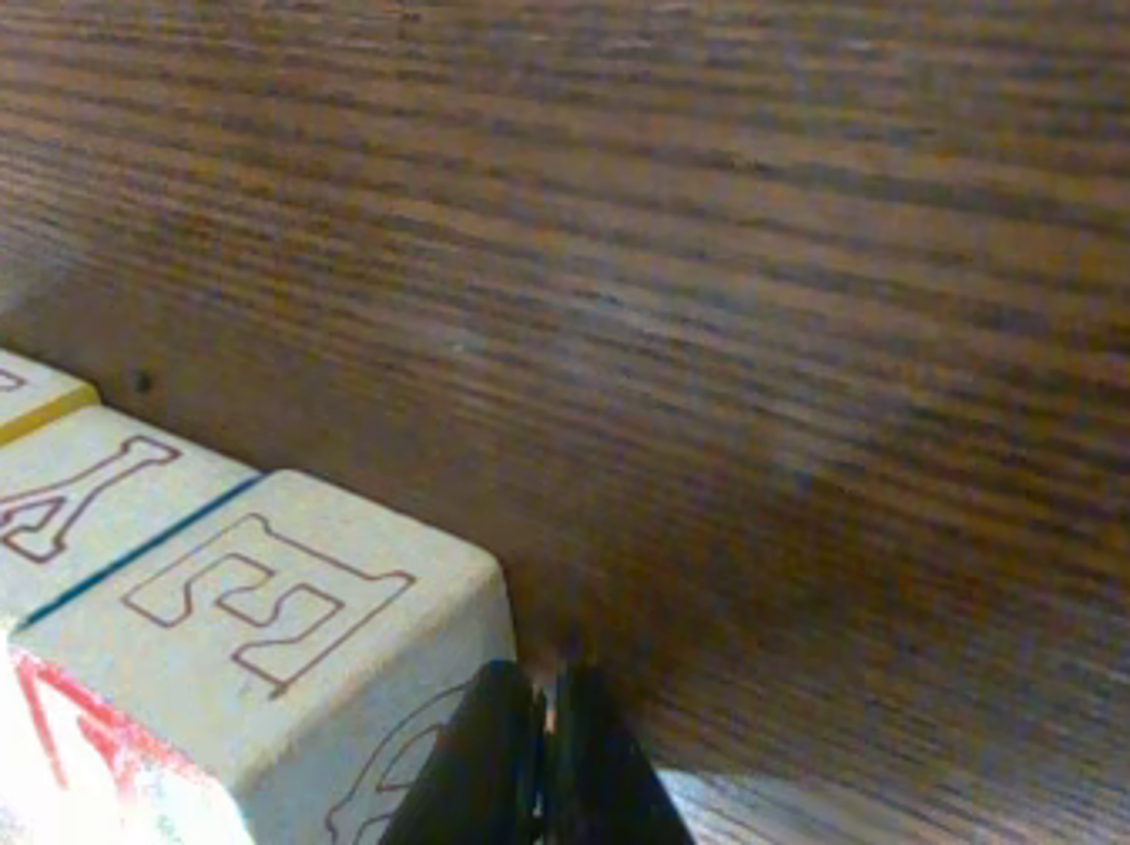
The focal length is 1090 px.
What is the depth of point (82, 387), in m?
0.13
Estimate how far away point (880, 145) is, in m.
0.06
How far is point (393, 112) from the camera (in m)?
0.09
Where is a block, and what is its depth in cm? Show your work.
Position in the image: (249, 672)
Edge pixels: (134, 817), (389, 510)
Size in pixels = sqrt((389 - 134)**2 + (817 - 510)**2) = 399 px
True size ~ 3.4 cm
Distance from the camera = focal length * true size / size in pixels = 1090 * 3.4 / 399 = 9.3 cm
